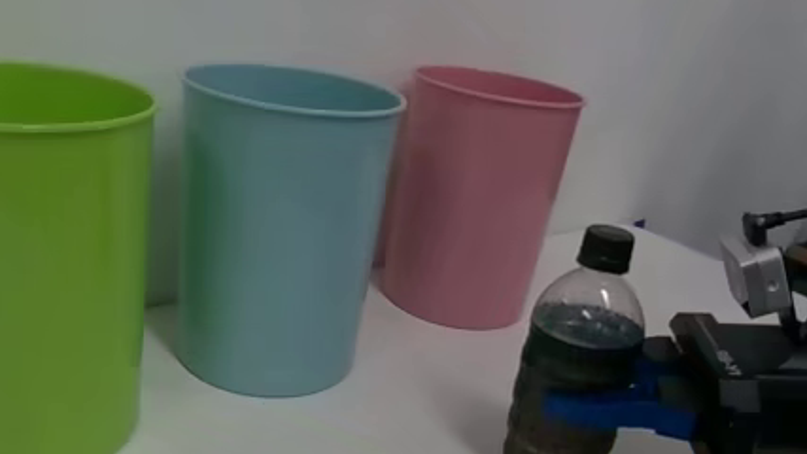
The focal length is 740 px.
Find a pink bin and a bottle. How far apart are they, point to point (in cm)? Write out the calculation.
Pink bin: at (477, 180), depth ≈ 60.7 cm
Bottle: at (590, 326), depth ≈ 39.8 cm
Offset across the image ≈ 11.3 cm
Depth offset = 60.7 - 39.8 = 20.9 cm
Total distance = √(offset across the image² + depth offset²) = √(11.3² + 20.9²) = 23.8 cm
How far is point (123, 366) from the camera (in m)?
0.431
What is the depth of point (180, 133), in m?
0.564
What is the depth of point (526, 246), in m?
0.652
